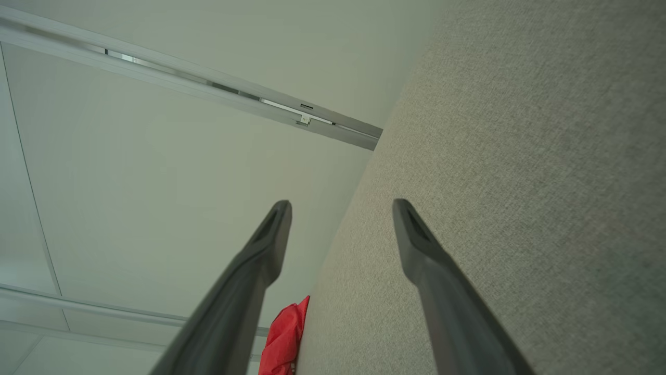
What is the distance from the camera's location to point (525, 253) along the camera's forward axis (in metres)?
0.145

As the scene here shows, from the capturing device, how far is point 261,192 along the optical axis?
755 millimetres

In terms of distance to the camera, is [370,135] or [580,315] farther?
[370,135]

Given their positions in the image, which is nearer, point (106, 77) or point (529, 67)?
point (529, 67)

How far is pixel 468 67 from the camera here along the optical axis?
23.4 centimetres

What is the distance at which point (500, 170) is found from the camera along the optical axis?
172 millimetres

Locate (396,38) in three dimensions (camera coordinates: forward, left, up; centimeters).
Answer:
(60.1, -14.9, 34.9)

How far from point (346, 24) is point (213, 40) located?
1.002ft

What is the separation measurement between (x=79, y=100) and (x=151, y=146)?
183 millimetres

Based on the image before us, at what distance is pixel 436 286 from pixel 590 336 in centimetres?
10.6

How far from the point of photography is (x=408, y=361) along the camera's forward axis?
0.685 ft

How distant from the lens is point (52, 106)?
58.6 centimetres

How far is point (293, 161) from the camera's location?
2.365 feet

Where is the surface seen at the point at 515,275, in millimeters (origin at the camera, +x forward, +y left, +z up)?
(148, -107, -52)

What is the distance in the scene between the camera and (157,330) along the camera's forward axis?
3.062 ft

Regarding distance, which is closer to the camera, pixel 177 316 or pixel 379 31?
pixel 379 31

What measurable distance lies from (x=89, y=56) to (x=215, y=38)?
283mm

